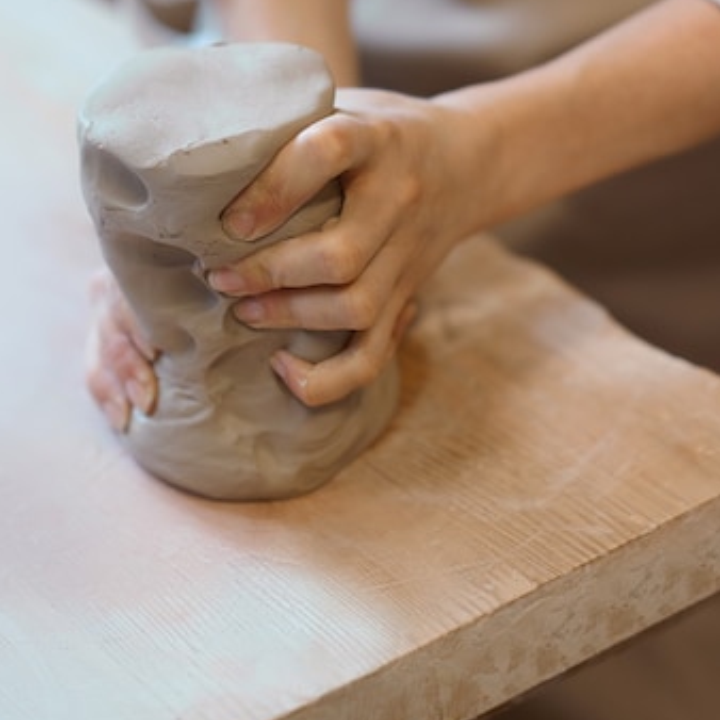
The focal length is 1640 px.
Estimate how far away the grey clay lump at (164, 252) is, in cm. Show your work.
Edge pixels: (201, 47), (275, 500)
Real span ≈ 20.3 cm
Span in the image = √((275 − 201)² + (500 − 47)²) = 459 px
Depth = focal length × real span / span in the image = 1640 × 20.3 / 459 = 72.5 cm
